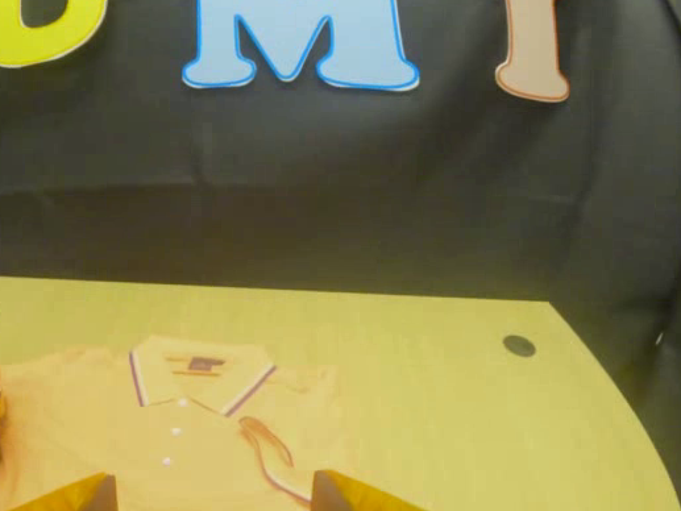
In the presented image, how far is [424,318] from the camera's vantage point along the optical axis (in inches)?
24.41

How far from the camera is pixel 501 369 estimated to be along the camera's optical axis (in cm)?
52.0

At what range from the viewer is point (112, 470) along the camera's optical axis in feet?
0.946

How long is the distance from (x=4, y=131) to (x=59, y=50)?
0.189 meters

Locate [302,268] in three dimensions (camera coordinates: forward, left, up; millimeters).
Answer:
(676, 61, -23)

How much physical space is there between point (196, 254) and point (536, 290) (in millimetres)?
605

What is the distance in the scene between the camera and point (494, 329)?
61.1 cm

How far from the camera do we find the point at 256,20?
0.538 m

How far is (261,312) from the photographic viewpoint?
585 mm

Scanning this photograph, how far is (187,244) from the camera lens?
641 millimetres

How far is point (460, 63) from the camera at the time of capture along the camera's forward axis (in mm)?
581

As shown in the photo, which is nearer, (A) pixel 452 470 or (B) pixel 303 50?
(A) pixel 452 470

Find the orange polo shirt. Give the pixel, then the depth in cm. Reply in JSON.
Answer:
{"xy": [173, 502], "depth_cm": 27.5}

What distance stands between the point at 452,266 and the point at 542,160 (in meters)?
0.263

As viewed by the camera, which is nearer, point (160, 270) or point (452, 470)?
point (452, 470)

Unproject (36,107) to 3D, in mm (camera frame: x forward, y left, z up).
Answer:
(521, 466, 300)

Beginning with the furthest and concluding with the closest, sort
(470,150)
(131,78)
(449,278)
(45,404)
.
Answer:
(449,278) > (470,150) > (131,78) > (45,404)

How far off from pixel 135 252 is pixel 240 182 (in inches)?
8.64
